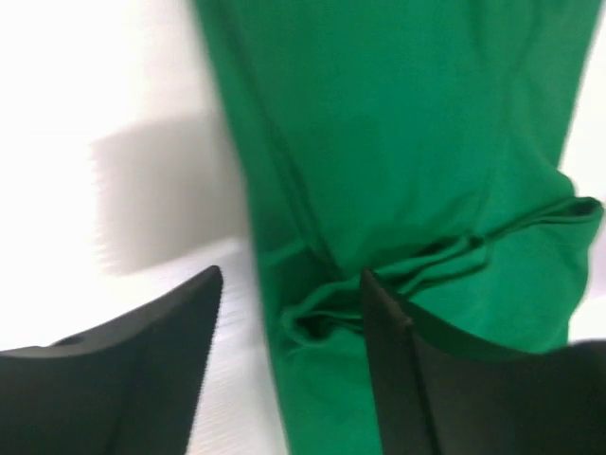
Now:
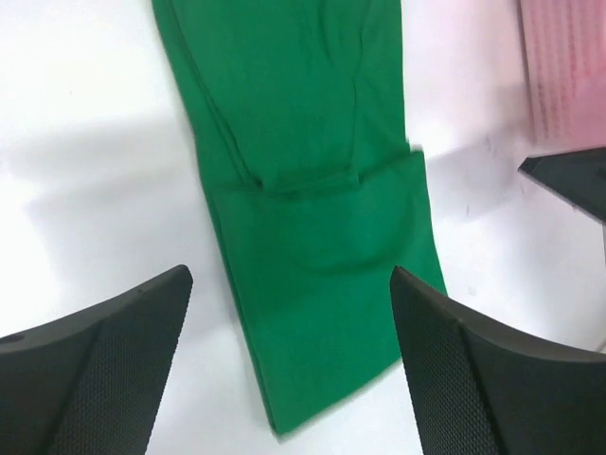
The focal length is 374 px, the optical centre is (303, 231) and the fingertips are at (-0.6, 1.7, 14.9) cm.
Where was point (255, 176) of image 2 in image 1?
[329, 246]
